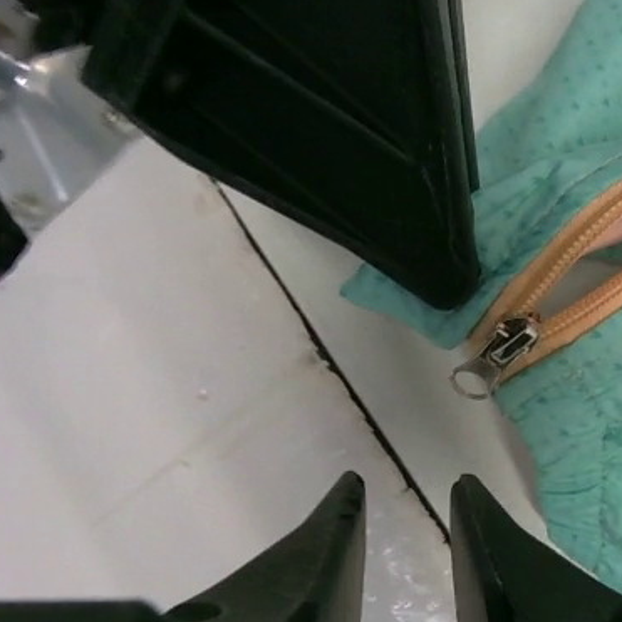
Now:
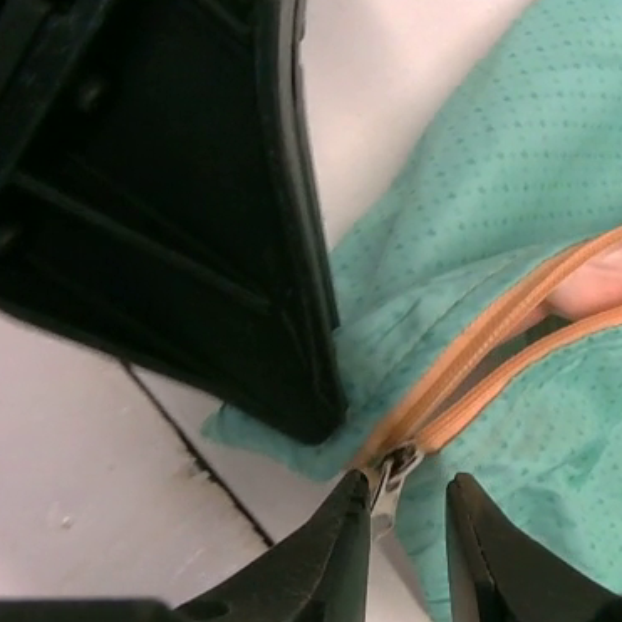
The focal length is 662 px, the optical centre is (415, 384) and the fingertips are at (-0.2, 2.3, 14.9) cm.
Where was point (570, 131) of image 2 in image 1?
out of view
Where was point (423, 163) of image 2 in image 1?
[573, 35]
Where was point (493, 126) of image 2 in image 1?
out of view
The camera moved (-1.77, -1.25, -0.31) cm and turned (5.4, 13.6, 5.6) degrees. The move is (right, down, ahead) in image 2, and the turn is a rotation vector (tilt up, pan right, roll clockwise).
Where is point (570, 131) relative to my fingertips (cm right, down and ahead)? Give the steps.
Match in image 1: out of view, so can't triangulate
Depth ≈ 23.1 cm
Right of the camera = (x - centre x) × depth / focal length = (570 - 415) × 23.1 / 662 = 5.4 cm
Down from the camera = (y - centre y) × depth / focal length = (131 - 384) × 23.1 / 662 = -8.8 cm
From the fingertips = (right, down, depth) - fingertips = (5.4, -8.8, 23.1) - (-0.2, 2.3, 14.9) = (5.6, -11.1, 8.2) cm
Is that point where the fingertips would close? no
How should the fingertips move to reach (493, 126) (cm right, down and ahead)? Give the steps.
Match in image 1: out of view, so can't triangulate
Depth ≈ 22.2 cm
Right of the camera = (x - centre x) × depth / focal length = (493 - 415) × 22.2 / 662 = 2.6 cm
Down from the camera = (y - centre y) × depth / focal length = (126 - 384) × 22.2 / 662 = -8.7 cm
From the fingertips = (right, down, depth) - fingertips = (2.6, -8.7, 22.2) - (-0.2, 2.3, 14.9) = (2.8, -11.0, 7.3) cm
Is that point where the fingertips would close? no
